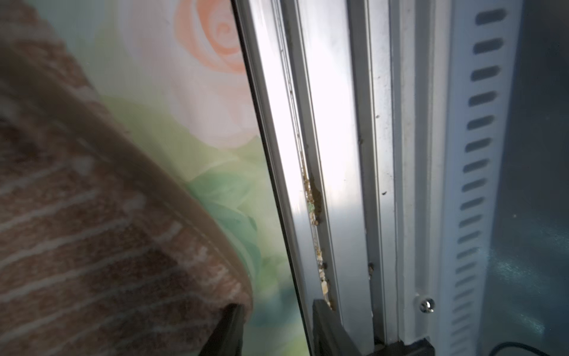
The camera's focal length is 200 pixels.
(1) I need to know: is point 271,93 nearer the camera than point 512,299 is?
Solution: Yes
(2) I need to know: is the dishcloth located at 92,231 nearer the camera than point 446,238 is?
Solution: Yes
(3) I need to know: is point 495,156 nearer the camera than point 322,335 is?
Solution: No
